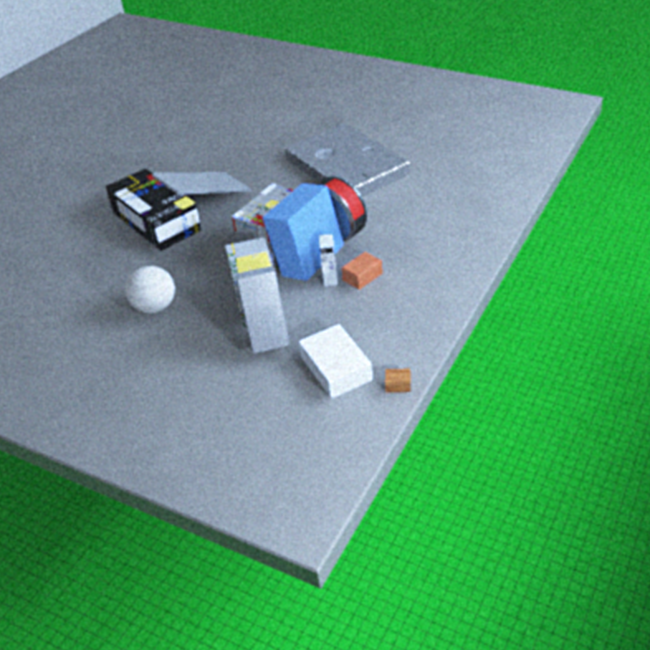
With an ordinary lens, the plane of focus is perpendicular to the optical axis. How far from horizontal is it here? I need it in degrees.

~48 deg

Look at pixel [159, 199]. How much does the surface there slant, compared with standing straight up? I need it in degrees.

~90 deg

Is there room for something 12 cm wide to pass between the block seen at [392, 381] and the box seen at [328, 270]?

Yes

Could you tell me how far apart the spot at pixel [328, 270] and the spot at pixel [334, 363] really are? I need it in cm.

~16 cm

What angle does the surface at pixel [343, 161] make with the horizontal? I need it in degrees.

~1 deg

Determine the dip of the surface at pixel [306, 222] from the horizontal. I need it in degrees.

~79 deg

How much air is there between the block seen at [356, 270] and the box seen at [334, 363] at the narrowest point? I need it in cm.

~9 cm

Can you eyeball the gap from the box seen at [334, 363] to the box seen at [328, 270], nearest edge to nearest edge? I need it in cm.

~10 cm

